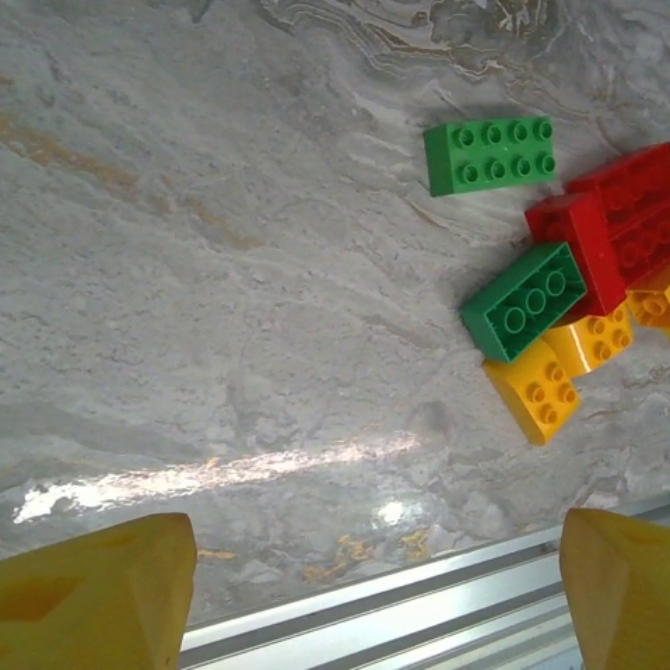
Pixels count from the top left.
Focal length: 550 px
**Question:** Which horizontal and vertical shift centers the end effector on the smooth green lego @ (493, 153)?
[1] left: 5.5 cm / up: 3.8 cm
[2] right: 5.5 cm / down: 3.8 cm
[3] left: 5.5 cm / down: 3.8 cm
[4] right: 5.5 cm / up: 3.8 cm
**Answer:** 4

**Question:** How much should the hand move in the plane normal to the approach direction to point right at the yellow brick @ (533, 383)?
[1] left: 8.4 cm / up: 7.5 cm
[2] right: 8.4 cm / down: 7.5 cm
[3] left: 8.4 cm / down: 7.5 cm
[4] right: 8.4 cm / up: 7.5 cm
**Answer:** 2

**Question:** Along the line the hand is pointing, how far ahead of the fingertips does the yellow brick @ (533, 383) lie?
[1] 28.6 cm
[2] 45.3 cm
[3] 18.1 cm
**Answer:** 3

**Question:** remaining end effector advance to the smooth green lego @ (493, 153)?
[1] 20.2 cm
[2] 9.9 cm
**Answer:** 1

